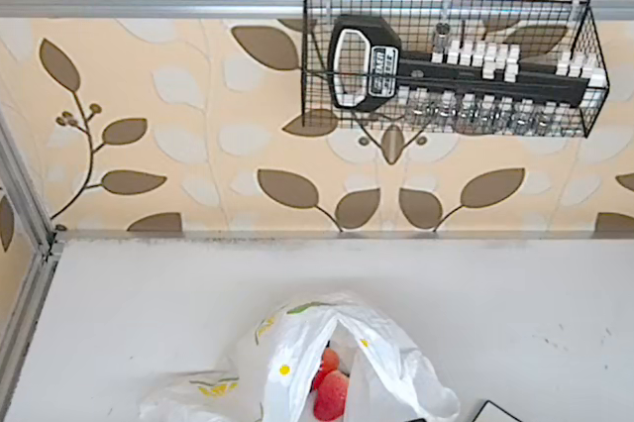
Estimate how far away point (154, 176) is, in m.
1.178
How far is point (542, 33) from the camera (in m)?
0.956
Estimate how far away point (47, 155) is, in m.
1.155
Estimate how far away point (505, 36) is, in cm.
96.3
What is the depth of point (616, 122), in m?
1.092
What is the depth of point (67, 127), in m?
1.113
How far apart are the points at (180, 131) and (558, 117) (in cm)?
56.0
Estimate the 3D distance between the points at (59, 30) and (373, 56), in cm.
45.1
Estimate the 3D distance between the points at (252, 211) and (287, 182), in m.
0.088
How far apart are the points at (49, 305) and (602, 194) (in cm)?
91.2
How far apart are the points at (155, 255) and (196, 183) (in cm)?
14.1
